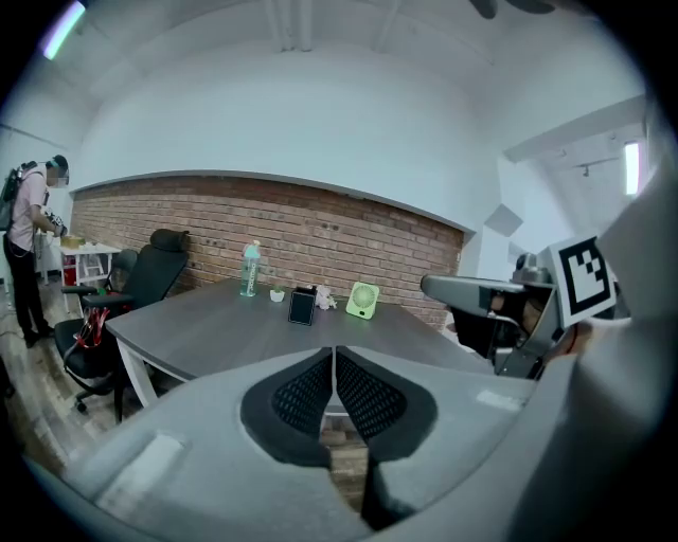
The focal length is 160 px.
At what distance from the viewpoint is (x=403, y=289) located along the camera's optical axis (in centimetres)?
115.3

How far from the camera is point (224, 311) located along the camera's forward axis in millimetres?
514

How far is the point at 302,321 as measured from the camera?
0.582 meters

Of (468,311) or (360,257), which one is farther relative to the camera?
(360,257)

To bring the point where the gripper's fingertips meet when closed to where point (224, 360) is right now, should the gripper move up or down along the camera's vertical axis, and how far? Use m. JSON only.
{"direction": "down", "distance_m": 0.156}

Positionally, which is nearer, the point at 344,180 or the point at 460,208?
the point at 344,180

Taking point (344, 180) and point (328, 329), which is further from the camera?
point (344, 180)

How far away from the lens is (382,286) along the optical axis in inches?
44.56

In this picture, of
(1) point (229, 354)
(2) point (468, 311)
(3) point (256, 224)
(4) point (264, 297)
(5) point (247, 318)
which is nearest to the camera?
(2) point (468, 311)

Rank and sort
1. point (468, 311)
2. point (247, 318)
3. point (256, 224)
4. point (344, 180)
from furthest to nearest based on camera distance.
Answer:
point (256, 224) > point (344, 180) > point (247, 318) > point (468, 311)

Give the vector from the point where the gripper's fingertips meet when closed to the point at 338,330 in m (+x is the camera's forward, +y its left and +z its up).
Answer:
(0.479, 0.010, -0.182)

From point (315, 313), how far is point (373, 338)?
11.06 inches

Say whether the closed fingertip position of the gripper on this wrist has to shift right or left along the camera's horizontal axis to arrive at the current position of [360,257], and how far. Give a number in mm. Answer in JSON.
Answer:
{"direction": "right", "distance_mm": 142}

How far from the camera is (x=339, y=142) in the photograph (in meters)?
0.853

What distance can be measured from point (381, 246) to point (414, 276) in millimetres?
359

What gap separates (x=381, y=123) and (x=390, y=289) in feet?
3.952

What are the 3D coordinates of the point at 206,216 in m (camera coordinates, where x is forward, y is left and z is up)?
(0.936, 0.968, 0.388)

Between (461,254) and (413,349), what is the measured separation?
1.127 m

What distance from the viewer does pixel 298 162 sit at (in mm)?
844

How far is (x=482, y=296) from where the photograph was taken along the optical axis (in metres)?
0.112

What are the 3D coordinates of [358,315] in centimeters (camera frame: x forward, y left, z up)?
(77.5, -9.8, -23.2)

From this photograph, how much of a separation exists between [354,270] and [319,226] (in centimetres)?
38.4

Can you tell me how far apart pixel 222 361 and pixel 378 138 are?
134.6 centimetres

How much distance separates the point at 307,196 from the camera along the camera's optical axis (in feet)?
3.307

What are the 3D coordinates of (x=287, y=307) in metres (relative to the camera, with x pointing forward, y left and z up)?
(0.715, 0.240, -0.178)

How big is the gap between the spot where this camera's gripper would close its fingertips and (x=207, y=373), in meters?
0.344

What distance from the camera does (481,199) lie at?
1.007 meters
